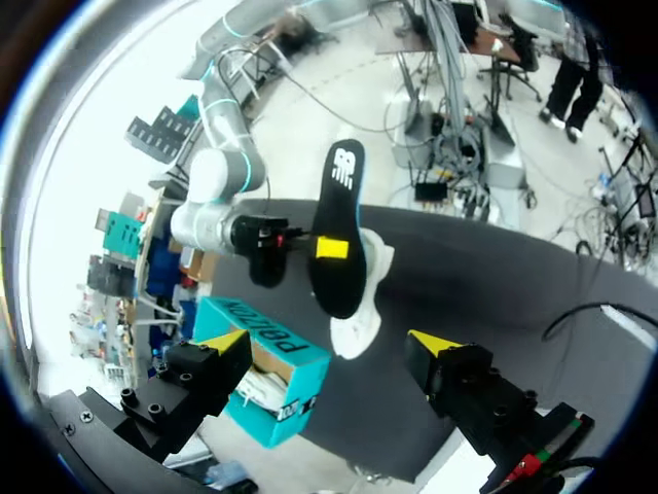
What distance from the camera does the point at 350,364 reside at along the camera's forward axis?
19.05 inches

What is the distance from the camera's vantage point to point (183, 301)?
2042 millimetres

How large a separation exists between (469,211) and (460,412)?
1196mm

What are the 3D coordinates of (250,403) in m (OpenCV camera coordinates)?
(-0.238, 0.452, 0.502)

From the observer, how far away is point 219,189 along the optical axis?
359mm

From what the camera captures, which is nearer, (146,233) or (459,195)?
(459,195)

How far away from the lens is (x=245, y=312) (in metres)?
0.59

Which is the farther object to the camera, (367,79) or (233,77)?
(233,77)

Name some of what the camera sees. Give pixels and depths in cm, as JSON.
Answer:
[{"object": "insole", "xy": [339, 232], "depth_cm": 29.3}]

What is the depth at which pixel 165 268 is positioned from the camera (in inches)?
79.56

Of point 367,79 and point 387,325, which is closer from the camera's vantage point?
point 387,325

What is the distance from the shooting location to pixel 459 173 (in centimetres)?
103.1

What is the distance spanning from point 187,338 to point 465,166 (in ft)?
9.49

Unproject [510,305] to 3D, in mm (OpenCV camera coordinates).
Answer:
(397, 116, 345)

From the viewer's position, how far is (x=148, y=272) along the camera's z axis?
6.077 feet

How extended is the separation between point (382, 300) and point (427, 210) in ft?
2.81

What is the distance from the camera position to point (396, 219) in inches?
20.65

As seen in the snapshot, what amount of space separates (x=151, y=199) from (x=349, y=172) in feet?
9.65
